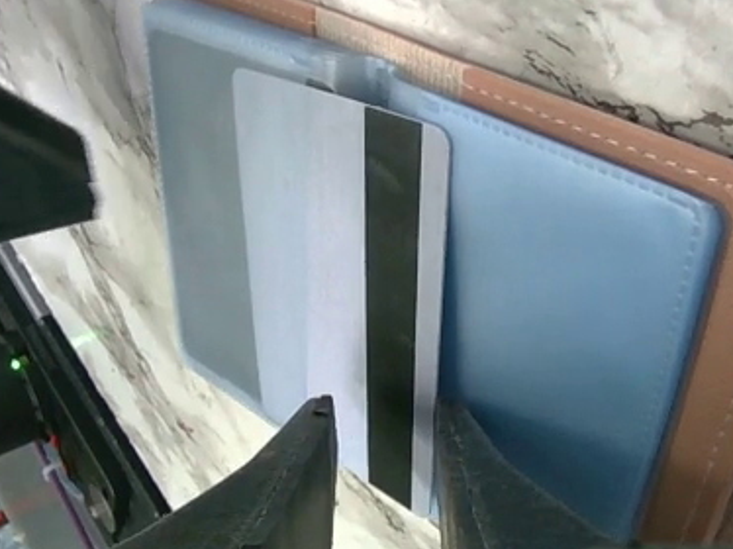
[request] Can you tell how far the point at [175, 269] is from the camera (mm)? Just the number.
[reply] 201
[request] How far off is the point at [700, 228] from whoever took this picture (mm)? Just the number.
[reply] 95
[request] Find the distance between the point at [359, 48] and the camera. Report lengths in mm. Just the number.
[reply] 143
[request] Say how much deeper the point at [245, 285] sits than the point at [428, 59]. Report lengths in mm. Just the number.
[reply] 49
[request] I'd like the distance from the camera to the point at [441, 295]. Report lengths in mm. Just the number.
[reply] 134
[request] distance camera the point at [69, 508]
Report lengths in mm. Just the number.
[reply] 530
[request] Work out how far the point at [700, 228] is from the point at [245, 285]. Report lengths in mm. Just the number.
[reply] 109
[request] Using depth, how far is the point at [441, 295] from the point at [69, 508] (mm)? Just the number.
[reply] 478
